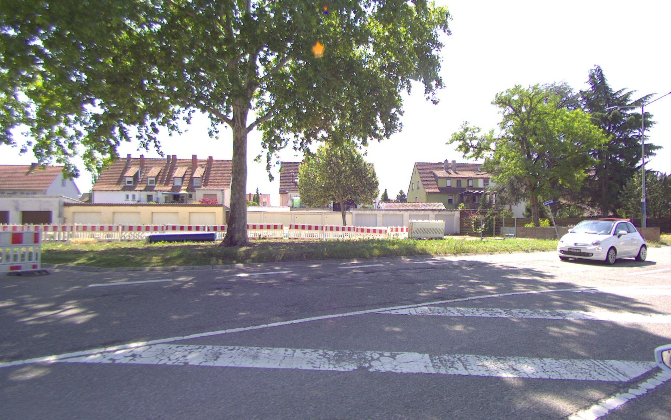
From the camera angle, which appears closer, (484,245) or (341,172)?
(484,245)

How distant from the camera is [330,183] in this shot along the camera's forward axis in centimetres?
2588

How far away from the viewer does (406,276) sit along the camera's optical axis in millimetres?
8319

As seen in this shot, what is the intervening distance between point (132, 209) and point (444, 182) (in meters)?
46.4

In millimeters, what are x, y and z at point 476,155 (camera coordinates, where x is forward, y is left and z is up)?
(37566, -15161, 5940)

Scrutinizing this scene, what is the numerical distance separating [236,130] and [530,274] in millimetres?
11530

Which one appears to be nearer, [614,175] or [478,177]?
[614,175]

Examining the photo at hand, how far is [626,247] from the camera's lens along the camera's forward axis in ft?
40.4

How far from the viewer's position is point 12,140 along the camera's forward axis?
40.6 ft

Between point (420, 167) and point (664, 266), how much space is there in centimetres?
5146

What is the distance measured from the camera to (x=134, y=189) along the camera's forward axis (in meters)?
52.0

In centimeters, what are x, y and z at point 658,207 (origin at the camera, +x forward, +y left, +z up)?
(3806, -3551, 51)

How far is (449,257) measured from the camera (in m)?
12.3

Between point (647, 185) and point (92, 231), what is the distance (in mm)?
45714

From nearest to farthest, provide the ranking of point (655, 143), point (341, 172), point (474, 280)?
point (474, 280)
point (341, 172)
point (655, 143)

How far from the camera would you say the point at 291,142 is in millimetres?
18536

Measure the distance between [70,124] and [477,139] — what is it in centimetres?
3307

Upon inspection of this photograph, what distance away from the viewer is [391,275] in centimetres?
839

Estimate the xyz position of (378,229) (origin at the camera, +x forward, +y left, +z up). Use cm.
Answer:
(2192, -255, -105)

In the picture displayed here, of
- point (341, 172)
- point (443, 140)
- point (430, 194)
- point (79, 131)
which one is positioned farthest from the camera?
point (430, 194)

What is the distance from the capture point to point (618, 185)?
4136cm

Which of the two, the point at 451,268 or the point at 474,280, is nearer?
the point at 474,280

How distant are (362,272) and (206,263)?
4520 millimetres
